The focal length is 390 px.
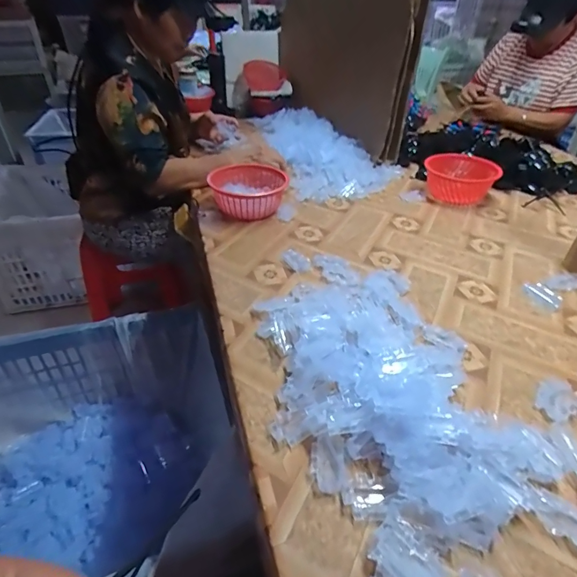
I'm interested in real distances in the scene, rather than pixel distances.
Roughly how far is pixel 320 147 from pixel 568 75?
3.569 feet

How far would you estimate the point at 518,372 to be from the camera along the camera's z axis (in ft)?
1.934

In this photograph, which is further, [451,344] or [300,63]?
[300,63]

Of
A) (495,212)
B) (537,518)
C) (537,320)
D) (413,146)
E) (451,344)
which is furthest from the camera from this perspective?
(413,146)

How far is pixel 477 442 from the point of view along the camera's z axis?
0.451 m

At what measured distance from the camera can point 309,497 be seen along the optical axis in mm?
430

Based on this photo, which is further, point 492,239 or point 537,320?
point 492,239

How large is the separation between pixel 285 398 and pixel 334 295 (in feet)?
0.765

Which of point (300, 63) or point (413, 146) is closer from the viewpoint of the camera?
point (413, 146)

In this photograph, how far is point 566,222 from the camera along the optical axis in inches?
38.97

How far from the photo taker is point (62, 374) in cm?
111.9

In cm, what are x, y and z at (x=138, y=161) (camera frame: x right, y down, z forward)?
(-39.1, -33.1, 102.2)

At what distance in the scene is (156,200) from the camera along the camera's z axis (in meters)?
1.147

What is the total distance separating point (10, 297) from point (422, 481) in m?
1.871

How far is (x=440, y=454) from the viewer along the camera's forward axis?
0.437 meters

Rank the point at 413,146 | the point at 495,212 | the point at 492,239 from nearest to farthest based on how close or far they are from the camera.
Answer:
the point at 492,239 → the point at 495,212 → the point at 413,146

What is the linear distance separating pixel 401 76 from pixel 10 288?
1.719 m

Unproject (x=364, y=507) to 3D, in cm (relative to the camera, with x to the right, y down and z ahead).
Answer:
(8.1, 23.4, 41.8)

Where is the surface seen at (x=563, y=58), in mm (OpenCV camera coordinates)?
(1042, -871, 1486)

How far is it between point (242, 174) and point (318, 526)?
84.7cm

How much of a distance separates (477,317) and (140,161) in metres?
0.876

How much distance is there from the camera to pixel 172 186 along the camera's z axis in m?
1.051

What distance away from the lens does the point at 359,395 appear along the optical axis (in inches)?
19.48
